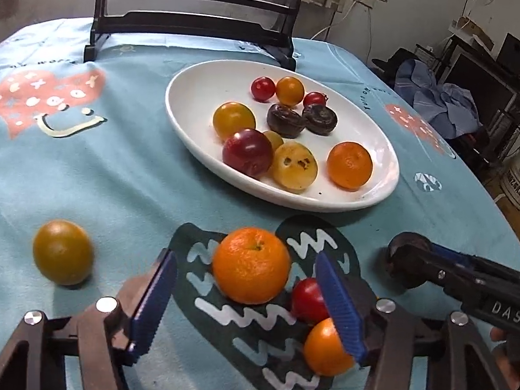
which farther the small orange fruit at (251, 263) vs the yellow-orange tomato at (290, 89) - The yellow-orange tomato.
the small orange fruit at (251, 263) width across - 44 mm.
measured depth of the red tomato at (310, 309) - 143 mm.
